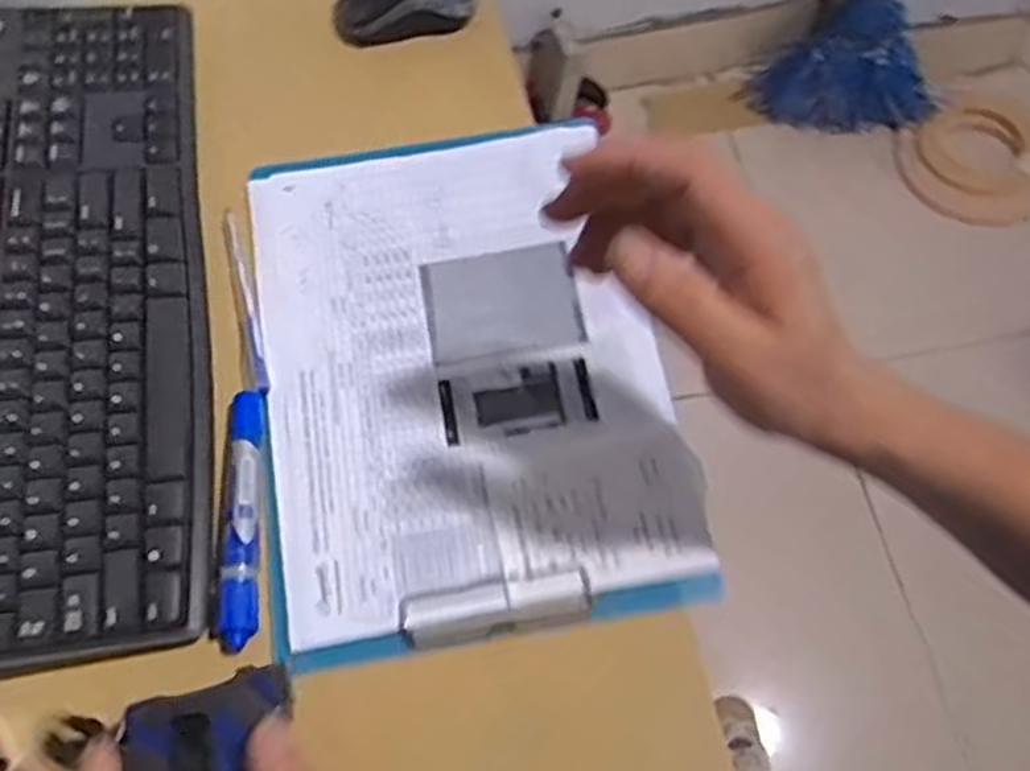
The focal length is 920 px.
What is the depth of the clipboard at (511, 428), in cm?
52.5
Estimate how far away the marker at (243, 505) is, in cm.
47.6
